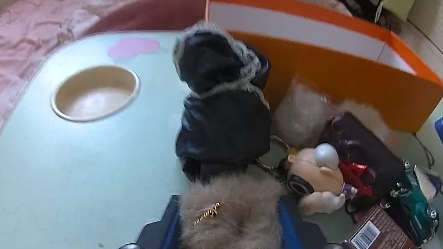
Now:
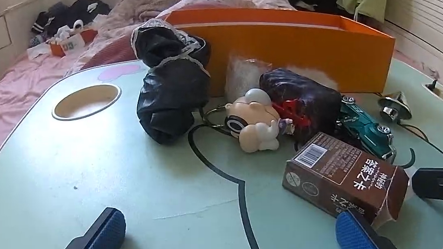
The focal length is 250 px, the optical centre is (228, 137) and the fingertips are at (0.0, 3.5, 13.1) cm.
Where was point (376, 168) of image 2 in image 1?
out of view
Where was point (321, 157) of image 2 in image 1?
[373, 241]
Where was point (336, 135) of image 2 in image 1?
[389, 211]
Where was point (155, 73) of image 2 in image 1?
[203, 104]
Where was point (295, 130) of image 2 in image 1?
[354, 197]
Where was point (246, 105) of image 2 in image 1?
[315, 169]
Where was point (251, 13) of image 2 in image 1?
[296, 6]
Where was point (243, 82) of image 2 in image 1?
[303, 119]
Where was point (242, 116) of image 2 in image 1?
[308, 180]
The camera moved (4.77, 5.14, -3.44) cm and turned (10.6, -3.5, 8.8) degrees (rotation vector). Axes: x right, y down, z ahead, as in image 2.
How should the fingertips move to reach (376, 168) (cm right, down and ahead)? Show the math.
Same point in image 1: out of view, so can't triangulate
Depth: about 11.7 cm
Right of the camera: about 8.0 cm
Down from the camera: about 1.6 cm
Offset = (right, down, depth) - fingertips = (8.0, 1.6, 11.7) - (0.0, 3.5, 13.1) = (8.0, -1.9, -1.4) cm
Between the fingers? no
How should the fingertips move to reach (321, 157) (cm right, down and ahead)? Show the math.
Same point in image 1: (373, 241)
Lens distortion: too large to triangulate
Depth: about 12.7 cm
Right of the camera: about 5.0 cm
Down from the camera: about 1.1 cm
Offset = (right, down, depth) - fingertips = (5.0, 1.1, 12.7) - (0.0, 3.5, 13.1) = (5.0, -2.4, -0.4) cm
Between the fingers? no
